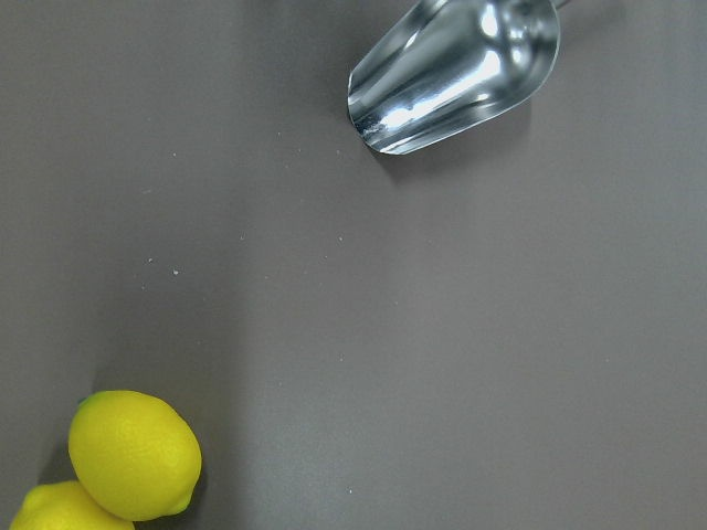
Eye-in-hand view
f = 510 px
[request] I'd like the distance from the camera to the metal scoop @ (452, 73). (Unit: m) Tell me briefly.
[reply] The metal scoop @ (452, 73) has a depth from the camera of 0.349 m.
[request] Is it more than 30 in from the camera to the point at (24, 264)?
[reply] no
